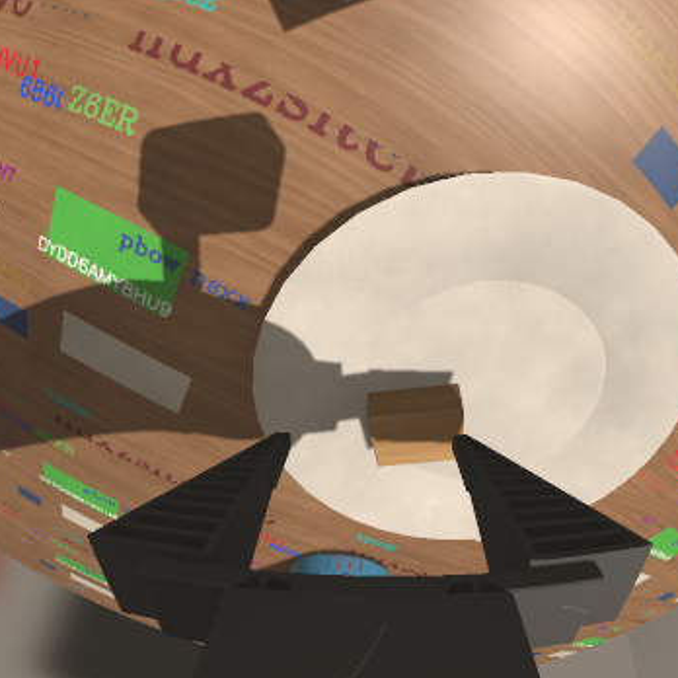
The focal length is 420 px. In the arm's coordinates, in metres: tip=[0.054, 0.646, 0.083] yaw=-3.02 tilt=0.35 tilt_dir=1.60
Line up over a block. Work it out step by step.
Block: at (415, 423)
Where the gripper would land: (372, 422)
Error right in the image ≈ 0.016 m
Error up in the image ≈ 0.000 m
Image right, in the arm's axes = (cos(yaw), sin(yaw)) = (cos(-3.02), sin(-3.02)) = (-0.993, -0.121)
Image up, in the arm's axes = (-sin(yaw), cos(yaw)) = (0.121, -0.993)
Move = error right * image right + error up * image up = 0.016 * (-0.993, -0.121) + 0.000 * (0.121, -0.993) = (-0.016, -0.002) m
Target = tip + move = (0.054, 0.646) + (-0.016, -0.002) = (0.038, 0.644) m
Length of the move = sqrt((-0.016)^2 + (-0.002)^2) = 0.016 m
Lined up before moving (within 0.02 m)? 0.016 < 0.02, so yes
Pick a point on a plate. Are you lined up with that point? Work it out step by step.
Plate: at (493, 320)
Where the gripper would land: (372, 422)
Error right in the image ≈ 0.043 m
Error up in the image ≈ 0.039 m
Image right, in the arm's axes = (cos(yaw), sin(yaw)) = (cos(-3.02), sin(-3.02)) = (-0.993, -0.121)
Image up, in the arm's axes = (-sin(yaw), cos(yaw)) = (0.121, -0.993)
Move = error right * image right + error up * image up = 0.043 * (-0.993, -0.121) + 0.039 * (0.121, -0.993) = (-0.038, -0.044) m
Target = tip + move = (0.054, 0.646) + (-0.038, -0.044) = (0.016, 0.602) m
Length of the move = sqrt((-0.038)^2 + (-0.044)^2) = 0.058 m
Lined up (within 0.02 m)? 0.058 >= 0.02, so no
